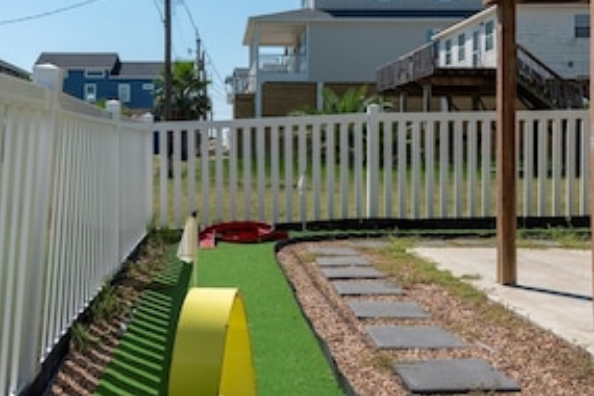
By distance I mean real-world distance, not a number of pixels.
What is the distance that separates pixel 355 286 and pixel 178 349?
2649mm

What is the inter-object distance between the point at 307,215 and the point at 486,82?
44.2 ft

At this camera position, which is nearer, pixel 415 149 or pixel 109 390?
pixel 109 390

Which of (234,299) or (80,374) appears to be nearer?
(234,299)

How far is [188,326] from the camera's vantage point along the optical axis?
258 cm

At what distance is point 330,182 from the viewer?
8908 millimetres

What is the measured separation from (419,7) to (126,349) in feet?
106

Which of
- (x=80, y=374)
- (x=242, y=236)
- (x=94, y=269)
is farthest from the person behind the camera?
(x=242, y=236)

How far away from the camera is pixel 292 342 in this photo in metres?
3.75

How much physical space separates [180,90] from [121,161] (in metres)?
30.5

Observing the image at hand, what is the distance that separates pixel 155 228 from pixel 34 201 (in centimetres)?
591

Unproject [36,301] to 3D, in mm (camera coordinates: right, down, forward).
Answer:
(-957, 378, 2805)

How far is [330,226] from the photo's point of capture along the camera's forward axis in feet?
29.3

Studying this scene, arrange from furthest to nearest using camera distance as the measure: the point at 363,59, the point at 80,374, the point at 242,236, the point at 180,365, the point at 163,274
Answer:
the point at 363,59, the point at 242,236, the point at 163,274, the point at 80,374, the point at 180,365

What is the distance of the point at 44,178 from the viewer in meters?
2.83

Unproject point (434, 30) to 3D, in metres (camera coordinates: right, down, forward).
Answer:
(5.51, -6.79, 33.15)

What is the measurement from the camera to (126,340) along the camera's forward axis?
379cm

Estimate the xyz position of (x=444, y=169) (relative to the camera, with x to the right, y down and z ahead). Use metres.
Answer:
(1.59, -0.29, 8.78)

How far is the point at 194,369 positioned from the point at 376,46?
101 ft

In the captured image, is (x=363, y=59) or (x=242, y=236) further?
(x=363, y=59)

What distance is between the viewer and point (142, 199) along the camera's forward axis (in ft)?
24.4

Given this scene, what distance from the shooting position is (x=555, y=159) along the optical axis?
8.87m

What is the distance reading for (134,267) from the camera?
6.21m
